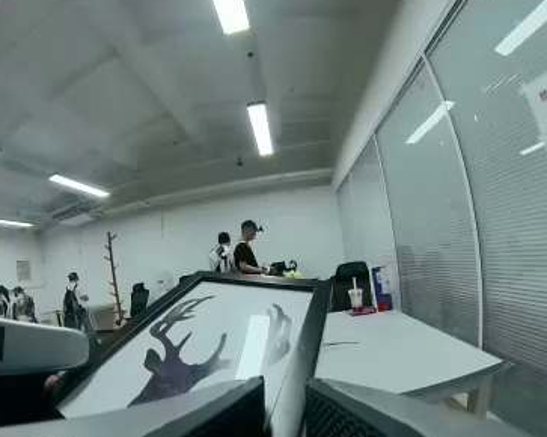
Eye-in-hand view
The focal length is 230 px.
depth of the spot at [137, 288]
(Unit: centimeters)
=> 419.8 cm
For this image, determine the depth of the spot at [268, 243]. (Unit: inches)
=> 181.3 in
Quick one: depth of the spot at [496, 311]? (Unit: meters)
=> 0.790 m
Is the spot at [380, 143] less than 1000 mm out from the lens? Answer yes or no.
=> no
